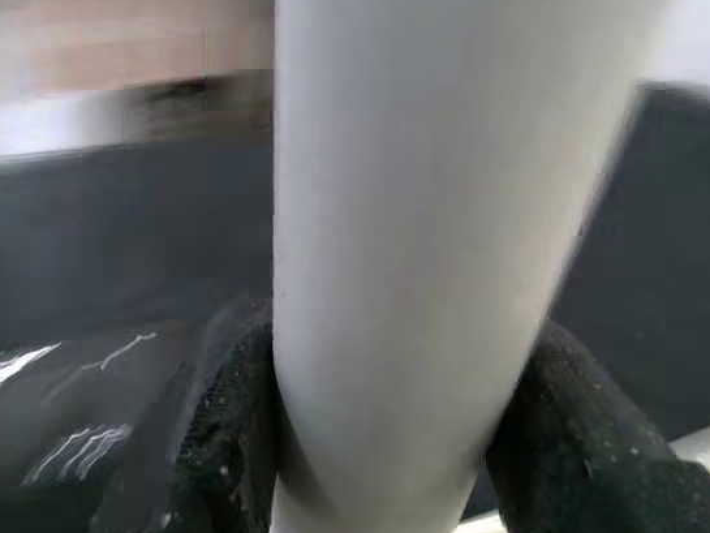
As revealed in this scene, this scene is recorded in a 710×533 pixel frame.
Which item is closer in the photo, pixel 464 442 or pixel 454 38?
pixel 454 38

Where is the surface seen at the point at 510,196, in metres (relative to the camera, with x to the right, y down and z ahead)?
(0.015, -0.007, 0.053)

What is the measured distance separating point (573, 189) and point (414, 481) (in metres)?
0.04

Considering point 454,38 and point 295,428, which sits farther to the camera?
point 295,428

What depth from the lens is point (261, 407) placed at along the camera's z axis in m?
0.07

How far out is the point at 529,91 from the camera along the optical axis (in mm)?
51

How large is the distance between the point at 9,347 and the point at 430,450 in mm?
273

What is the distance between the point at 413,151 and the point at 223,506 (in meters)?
0.04

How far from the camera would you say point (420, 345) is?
0.190 feet

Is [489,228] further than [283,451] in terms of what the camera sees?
No

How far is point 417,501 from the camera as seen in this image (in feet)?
0.24

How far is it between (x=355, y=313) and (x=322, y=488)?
30 millimetres

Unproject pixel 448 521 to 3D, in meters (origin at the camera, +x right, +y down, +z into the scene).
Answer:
(0.014, 0.039, 0.084)

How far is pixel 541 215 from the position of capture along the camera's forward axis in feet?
0.18

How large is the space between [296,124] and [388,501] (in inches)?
1.98

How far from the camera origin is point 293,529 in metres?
0.08

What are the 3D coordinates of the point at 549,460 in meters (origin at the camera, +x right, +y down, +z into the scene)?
(0.023, 0.023, 0.066)

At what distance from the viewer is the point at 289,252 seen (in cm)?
6.0

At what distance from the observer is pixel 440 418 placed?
0.212 ft

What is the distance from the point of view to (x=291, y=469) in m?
0.07
